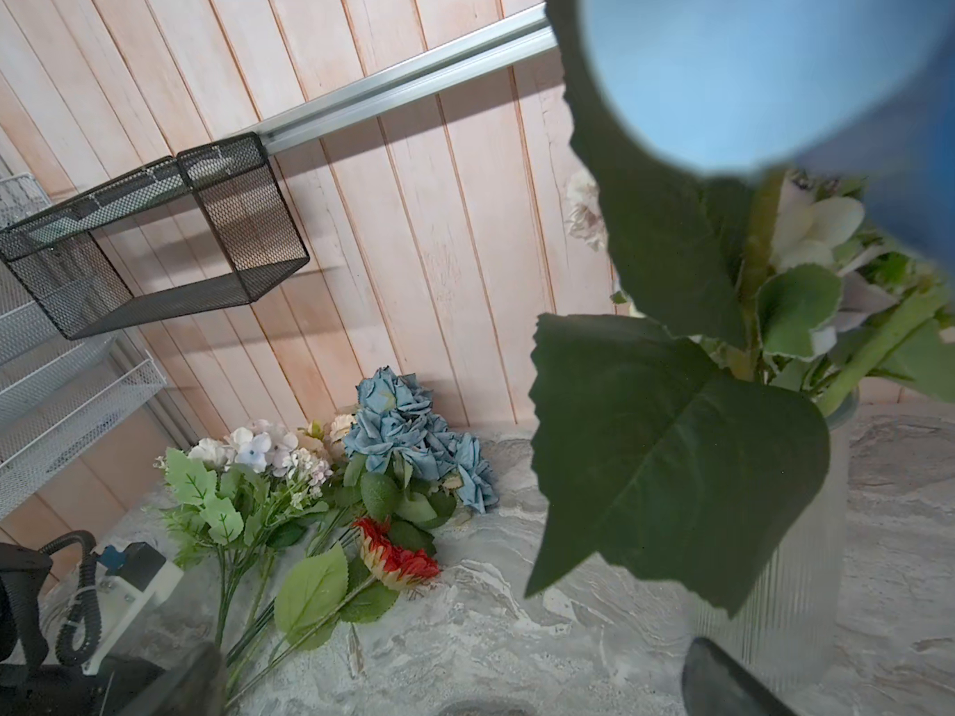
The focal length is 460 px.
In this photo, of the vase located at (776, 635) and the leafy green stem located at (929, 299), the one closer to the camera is the leafy green stem.
